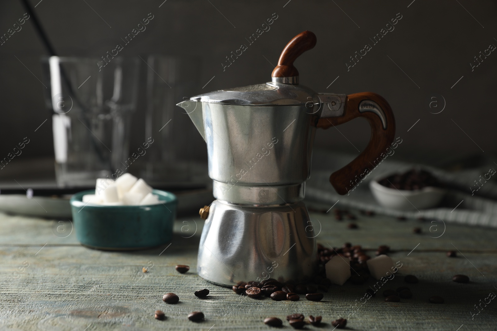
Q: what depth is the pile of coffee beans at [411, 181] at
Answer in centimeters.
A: approximately 74 cm
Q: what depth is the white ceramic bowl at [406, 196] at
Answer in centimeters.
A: approximately 71 cm
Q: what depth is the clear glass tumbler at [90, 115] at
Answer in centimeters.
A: approximately 76 cm
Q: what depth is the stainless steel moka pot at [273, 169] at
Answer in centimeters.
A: approximately 52 cm
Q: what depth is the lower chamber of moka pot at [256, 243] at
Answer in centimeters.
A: approximately 52 cm
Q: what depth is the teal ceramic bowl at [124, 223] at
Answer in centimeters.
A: approximately 59 cm
